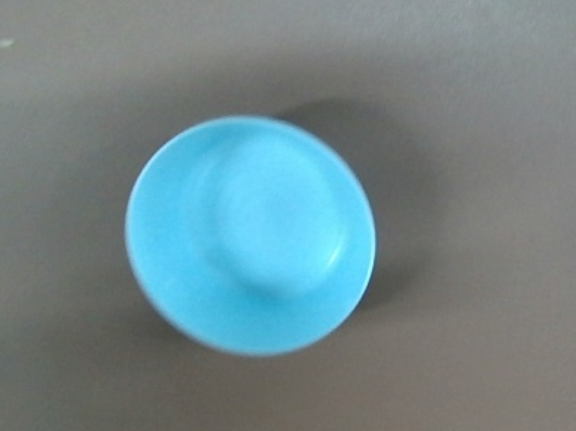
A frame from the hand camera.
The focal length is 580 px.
I'm curious how wide the blue bowl at [252, 228] is. (Unit: centimeters) Return JSON. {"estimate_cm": 12.2}
what depth is the blue bowl at [252, 228] at
(Unit: centimeters) Return JSON. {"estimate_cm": 31.7}
